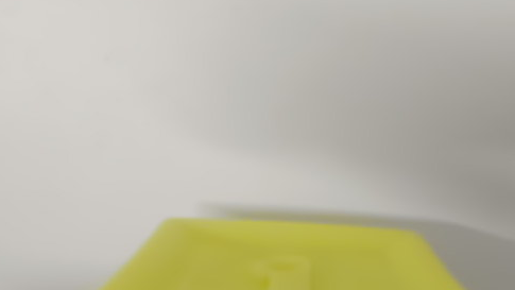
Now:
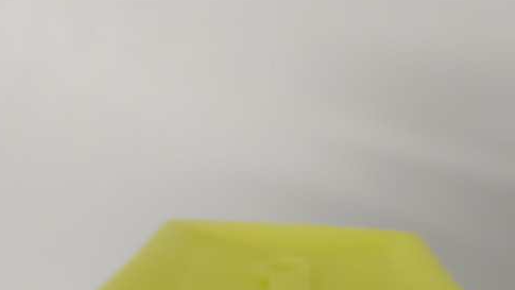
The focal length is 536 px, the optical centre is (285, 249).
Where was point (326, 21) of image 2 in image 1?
out of view
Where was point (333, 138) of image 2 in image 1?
[415, 207]
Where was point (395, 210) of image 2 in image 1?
out of view
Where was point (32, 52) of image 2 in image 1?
out of view
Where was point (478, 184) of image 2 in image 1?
out of view
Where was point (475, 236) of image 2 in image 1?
out of view
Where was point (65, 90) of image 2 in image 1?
out of view
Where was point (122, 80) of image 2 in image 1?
out of view
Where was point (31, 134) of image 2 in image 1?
out of view
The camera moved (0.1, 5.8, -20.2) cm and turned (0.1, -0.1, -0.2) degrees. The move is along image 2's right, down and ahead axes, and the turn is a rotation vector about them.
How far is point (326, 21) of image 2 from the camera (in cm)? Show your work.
Match in image 1: out of view, so can't triangulate
Estimated depth ~ 30.9 cm
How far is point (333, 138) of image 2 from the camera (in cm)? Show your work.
Match in image 1: (415, 207)
Lens distortion: small
Without the rotation = (415, 207) rotated by (-0.1, 0.1, 0.2) degrees = (416, 208)
Parallax in x = 416 - 333 = 83 px
Pixels from centre = 416 - 285 = 131 px
Depth = (focal length * move right - pixels from centre * move ahead) / parallax = (536 * 0.1 - 131 * (-20.2)) / 83 = (53.6 - (-2646.2)) / 83 = 2699.8 / 83 = 32.5 cm
